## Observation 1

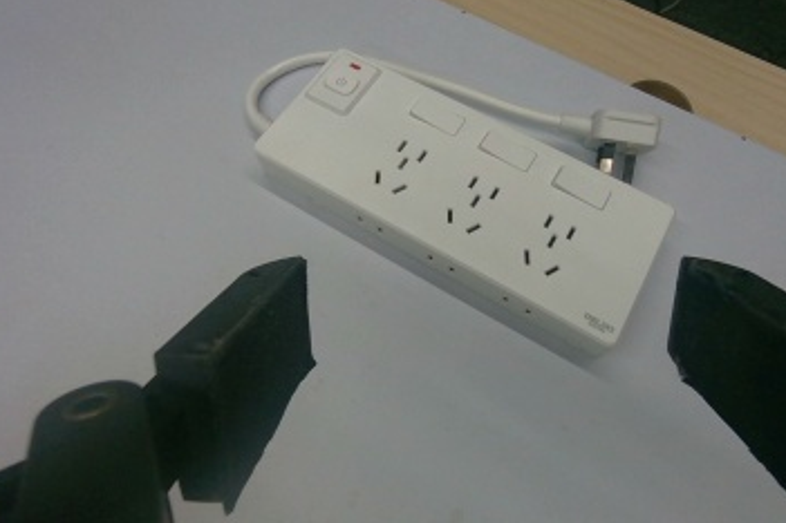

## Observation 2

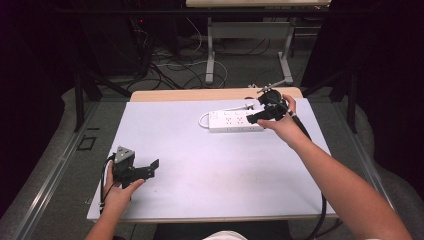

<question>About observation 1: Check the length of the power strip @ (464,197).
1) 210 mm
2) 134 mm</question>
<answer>1</answer>
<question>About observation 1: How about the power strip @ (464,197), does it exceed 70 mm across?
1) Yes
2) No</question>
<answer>1</answer>
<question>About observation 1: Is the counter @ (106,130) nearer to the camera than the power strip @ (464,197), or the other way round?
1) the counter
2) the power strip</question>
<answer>2</answer>
